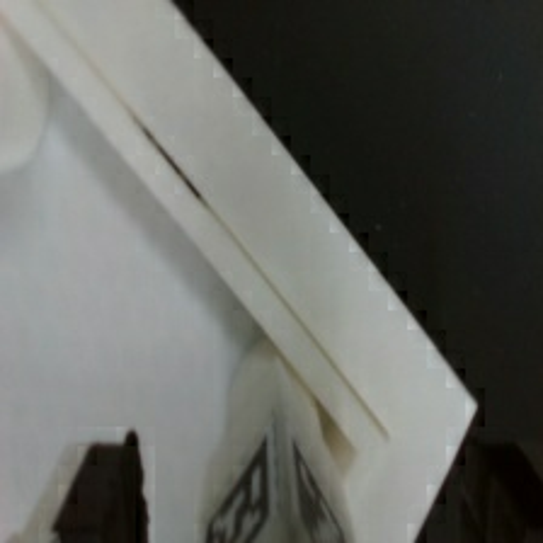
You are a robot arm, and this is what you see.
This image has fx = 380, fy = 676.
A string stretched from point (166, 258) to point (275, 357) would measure 5cm.
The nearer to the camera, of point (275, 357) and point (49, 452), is point (275, 357).
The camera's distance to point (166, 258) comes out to 14cm.
